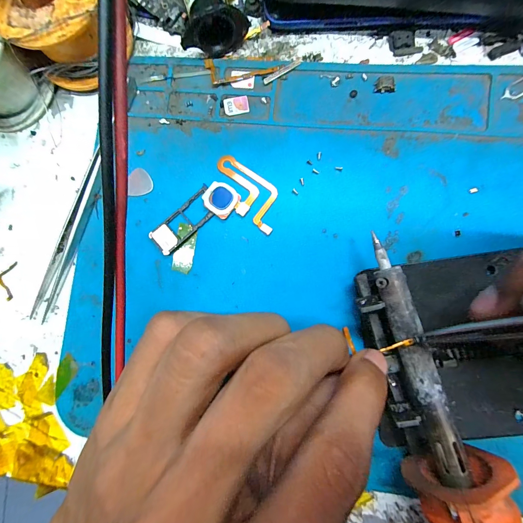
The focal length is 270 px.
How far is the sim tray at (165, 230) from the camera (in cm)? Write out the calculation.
Opposite edges: (149, 238), (207, 187)
Real span ≈ 3.8 cm
Span in the image = √((207 - 149)² + (238 - 187)²) = 77 px
Distance from the camera = focal length × real span / span in the image = 270 × 3.8 / 77 = 13.3 cm
